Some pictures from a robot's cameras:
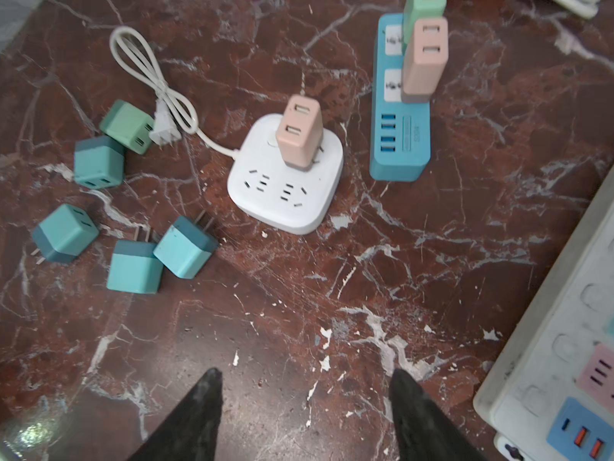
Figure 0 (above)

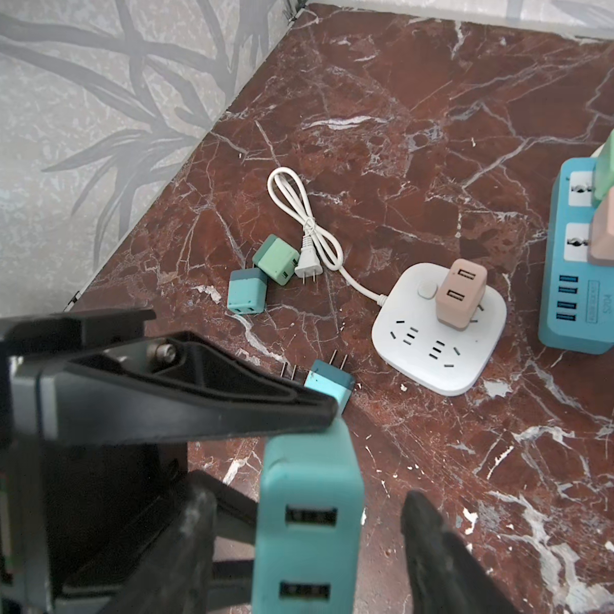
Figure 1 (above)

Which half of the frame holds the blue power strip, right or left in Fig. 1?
right
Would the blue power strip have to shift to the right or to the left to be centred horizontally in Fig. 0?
left
